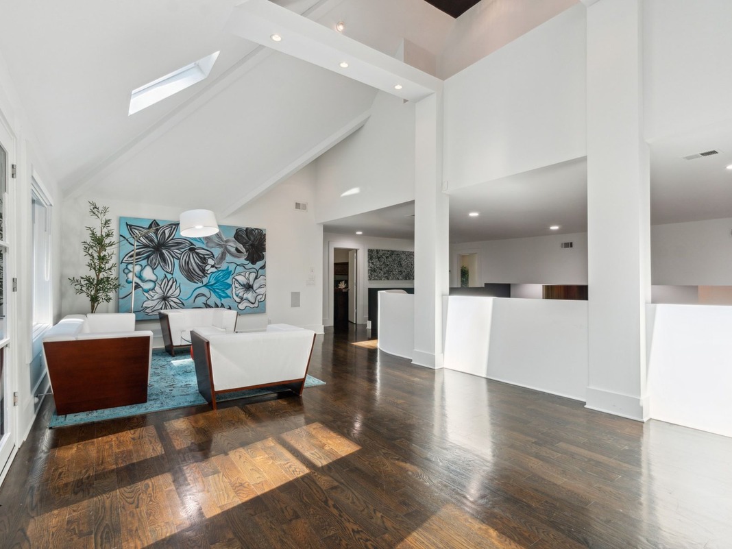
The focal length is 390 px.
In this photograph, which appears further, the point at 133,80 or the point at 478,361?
the point at 478,361

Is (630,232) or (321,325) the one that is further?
(321,325)

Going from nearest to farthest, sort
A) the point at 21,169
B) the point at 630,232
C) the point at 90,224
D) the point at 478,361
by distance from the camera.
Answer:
the point at 21,169 < the point at 630,232 < the point at 478,361 < the point at 90,224

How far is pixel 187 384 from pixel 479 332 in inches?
143

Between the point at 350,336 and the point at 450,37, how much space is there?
19.7 feet

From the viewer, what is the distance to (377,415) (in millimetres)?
3560

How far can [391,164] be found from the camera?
21.9 ft

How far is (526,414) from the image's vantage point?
3.61m

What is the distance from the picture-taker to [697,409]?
10.8 ft

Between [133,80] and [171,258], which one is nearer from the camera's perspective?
[133,80]

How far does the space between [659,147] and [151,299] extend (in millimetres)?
7556

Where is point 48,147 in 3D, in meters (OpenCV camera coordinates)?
(-3.31, -1.32, 4.06)

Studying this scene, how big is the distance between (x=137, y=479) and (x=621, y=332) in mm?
3990

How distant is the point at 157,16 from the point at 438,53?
5406 millimetres

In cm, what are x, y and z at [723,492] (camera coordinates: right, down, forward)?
(207, 127, 230)

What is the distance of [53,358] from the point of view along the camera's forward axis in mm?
3320

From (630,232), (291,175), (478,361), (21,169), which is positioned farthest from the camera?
(291,175)

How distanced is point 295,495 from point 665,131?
4.04 metres

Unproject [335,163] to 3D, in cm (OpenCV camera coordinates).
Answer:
(-65, -236, 833)

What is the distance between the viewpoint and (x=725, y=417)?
3.16 m

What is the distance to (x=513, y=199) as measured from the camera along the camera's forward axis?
19.1ft

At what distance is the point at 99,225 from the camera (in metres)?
6.68

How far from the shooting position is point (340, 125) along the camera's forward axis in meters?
7.25
